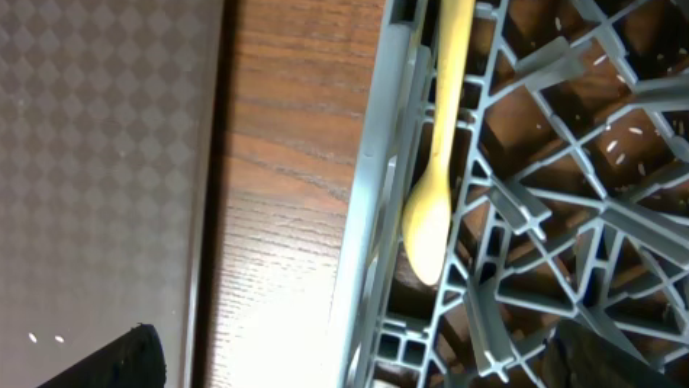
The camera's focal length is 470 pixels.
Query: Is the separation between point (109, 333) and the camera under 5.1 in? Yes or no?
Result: No
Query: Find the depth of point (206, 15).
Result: Somewhere near 255 mm.
